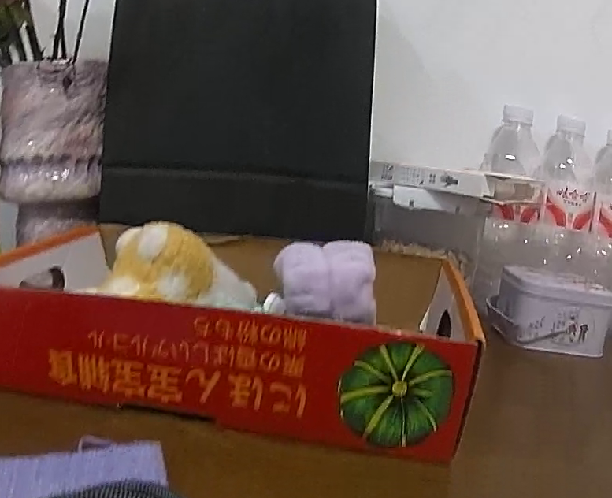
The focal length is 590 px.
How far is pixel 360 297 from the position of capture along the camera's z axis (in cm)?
32.6

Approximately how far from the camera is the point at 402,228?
542 millimetres

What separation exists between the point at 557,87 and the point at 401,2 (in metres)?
0.19

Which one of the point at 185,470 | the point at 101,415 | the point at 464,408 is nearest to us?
the point at 185,470

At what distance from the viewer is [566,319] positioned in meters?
0.50

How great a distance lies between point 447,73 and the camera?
612 mm

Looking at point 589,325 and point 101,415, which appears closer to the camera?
point 101,415

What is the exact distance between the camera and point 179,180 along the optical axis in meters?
0.54

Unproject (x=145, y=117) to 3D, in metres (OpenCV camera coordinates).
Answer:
(-0.147, -0.131, 0.537)

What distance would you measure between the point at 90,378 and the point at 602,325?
1.475ft

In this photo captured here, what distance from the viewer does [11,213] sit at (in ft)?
1.96

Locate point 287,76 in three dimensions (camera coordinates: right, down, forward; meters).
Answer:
(-0.014, -0.158, 0.515)

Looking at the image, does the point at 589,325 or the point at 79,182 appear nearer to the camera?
the point at 589,325

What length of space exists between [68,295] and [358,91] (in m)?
0.31

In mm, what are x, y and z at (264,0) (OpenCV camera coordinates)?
(-32, -234, 509)

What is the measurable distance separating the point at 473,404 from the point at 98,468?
0.25 metres

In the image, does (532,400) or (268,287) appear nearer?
(532,400)

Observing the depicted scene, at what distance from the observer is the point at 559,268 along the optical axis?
1.910 feet

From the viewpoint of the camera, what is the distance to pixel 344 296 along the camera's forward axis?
12.80 inches

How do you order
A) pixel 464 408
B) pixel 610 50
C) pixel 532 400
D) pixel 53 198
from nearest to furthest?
pixel 464 408 < pixel 532 400 < pixel 53 198 < pixel 610 50

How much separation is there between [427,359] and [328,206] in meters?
0.27

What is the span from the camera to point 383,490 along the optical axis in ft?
0.86

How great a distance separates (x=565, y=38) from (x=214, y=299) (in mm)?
506
